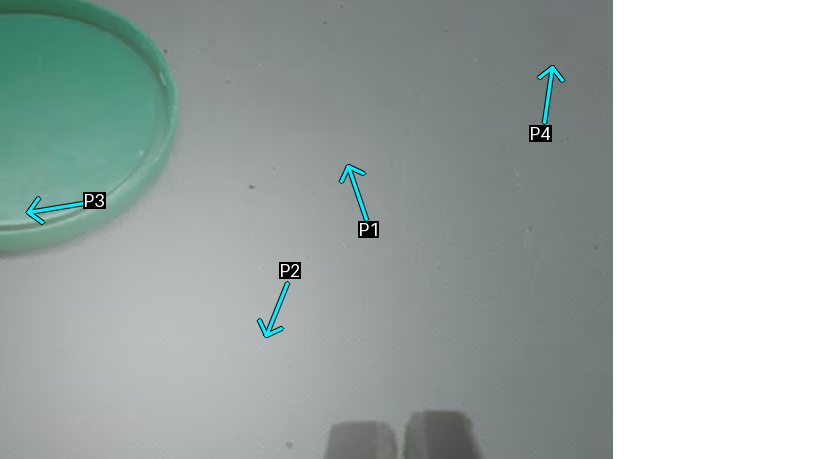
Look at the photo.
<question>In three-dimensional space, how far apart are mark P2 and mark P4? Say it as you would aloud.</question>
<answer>five inches</answer>
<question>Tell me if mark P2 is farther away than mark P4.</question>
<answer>no</answer>
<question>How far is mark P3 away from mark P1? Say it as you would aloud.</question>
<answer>three inches</answer>
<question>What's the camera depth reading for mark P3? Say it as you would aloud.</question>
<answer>eleven inches</answer>
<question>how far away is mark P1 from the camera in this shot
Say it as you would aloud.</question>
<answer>twelve inches</answer>
